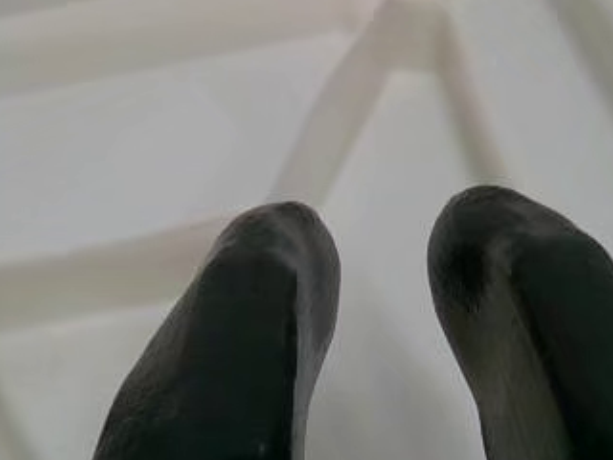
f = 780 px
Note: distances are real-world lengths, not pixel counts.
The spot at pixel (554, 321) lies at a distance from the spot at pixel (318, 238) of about 3.3 cm.
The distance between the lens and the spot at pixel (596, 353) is 6.4 cm.
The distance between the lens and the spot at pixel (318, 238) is 9.2 cm.
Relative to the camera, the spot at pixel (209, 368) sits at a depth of 6.4 cm.
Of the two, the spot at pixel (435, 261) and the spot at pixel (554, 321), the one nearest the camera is the spot at pixel (554, 321).
